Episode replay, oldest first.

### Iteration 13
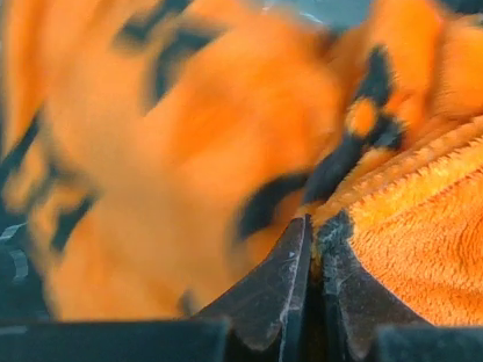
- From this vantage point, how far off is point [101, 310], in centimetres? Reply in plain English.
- Point [101, 310] is at a depth of 21.4 cm.
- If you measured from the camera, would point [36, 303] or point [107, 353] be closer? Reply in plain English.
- Looking at point [36, 303] and point [107, 353], the camera sits closer to point [107, 353].
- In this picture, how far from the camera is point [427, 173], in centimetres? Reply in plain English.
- Point [427, 173] lies at roughly 13.2 cm from the camera.

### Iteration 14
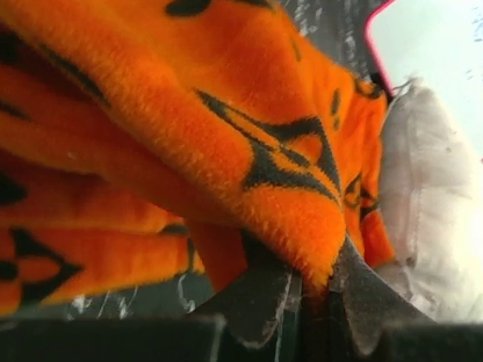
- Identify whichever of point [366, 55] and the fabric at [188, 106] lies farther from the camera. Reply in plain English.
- Depth comparison of point [366, 55] and the fabric at [188, 106]: the farther is point [366, 55].
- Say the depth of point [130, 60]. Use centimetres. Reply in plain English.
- From where the picture was taken, point [130, 60] is about 12.4 cm away.

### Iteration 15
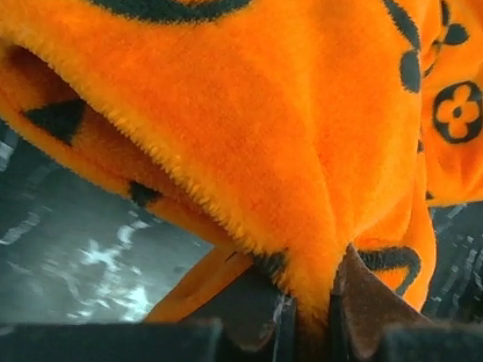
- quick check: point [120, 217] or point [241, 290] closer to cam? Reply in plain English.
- From the camera's viewpoint, the closer of point [120, 217] and point [241, 290] is point [241, 290].
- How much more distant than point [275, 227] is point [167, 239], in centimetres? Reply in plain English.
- Depth-wise, point [167, 239] exceeds point [275, 227] by 22.0 cm.
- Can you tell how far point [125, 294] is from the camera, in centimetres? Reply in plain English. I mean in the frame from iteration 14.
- Point [125, 294] has a depth from the camera of 28.2 cm.
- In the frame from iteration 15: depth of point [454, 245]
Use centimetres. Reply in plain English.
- Relative to the camera, point [454, 245] sits at a depth of 41.0 cm.
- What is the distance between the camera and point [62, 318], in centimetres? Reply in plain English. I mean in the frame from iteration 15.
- The camera's distance to point [62, 318] comes out to 30.9 cm.
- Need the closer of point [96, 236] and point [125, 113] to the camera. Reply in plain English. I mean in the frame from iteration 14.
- Weighing point [96, 236] against point [125, 113] for camera distance, the nearer is point [125, 113].
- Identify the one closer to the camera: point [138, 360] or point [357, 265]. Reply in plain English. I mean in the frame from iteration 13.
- Of point [138, 360] and point [357, 265], the lower depth value goes to point [138, 360].
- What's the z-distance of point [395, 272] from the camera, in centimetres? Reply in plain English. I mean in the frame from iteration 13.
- Point [395, 272] is at a depth of 13.5 cm.
